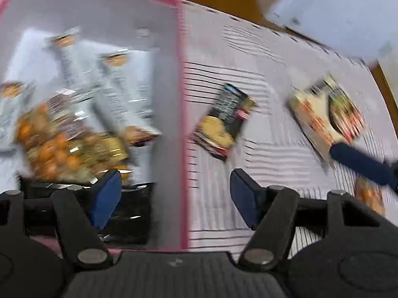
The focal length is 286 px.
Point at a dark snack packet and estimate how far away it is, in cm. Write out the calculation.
Pixel: (225, 121)
Edge pixels: (207, 112), (241, 130)
Size in the image = √((241 − 207)² + (130 − 112)²) = 38 px
Actual size ≈ 5.5 cm
Depth = focal length × actual size / size in the image = 286 × 5.5 / 38 = 41.4 cm
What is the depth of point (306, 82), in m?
0.525
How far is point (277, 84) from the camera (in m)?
0.484
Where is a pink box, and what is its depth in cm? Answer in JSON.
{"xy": [179, 101], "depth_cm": 27.4}
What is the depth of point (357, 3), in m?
1.281
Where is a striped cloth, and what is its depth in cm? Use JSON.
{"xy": [265, 64], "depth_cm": 50.4}
